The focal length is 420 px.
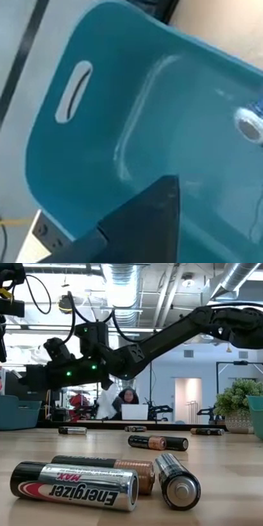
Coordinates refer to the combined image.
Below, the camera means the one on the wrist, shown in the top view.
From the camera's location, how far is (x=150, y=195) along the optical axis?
0.304 feet

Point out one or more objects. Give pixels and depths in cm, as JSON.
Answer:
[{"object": "bin", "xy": [227, 180], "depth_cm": 28.7}]

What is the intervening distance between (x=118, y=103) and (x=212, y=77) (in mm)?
77

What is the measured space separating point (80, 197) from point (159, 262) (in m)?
0.227

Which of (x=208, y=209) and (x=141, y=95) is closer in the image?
(x=208, y=209)

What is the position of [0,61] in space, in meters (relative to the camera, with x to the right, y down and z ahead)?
(-0.555, -0.308, 1.939)

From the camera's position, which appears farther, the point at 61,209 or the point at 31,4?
the point at 31,4

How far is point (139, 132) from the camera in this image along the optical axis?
33.9 centimetres

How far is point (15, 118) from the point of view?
1842 millimetres

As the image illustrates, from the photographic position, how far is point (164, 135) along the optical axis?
0.324 m

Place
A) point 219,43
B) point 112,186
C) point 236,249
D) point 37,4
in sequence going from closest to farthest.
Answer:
point 236,249 < point 219,43 < point 112,186 < point 37,4

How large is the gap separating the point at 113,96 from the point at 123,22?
0.206 feet

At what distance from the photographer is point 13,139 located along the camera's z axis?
1840 mm

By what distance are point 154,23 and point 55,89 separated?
0.266ft

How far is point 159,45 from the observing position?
12.25 inches

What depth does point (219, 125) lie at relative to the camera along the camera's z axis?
0.966 ft

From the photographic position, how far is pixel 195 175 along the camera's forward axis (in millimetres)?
304

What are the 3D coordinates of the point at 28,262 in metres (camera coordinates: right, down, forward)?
(-0.092, 0.122, 0.411)
